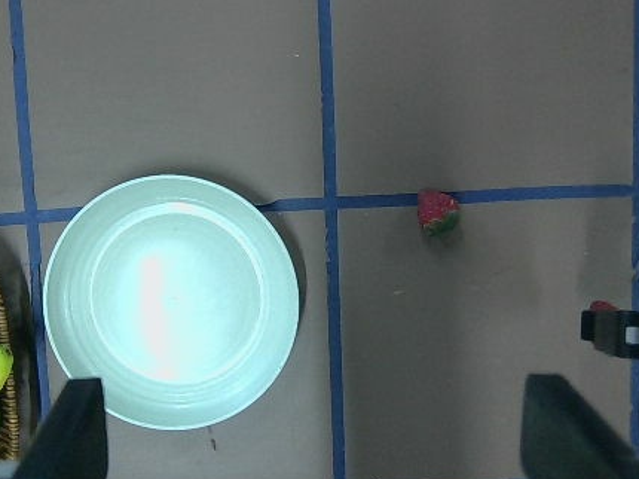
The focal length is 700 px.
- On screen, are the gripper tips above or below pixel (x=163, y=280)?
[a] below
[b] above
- a
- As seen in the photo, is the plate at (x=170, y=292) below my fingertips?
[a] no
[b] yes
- a
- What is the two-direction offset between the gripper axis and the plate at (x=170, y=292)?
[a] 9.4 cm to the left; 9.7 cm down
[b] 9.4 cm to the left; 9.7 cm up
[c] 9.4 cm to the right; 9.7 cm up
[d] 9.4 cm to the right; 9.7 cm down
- a
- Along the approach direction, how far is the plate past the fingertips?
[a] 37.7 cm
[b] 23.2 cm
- a
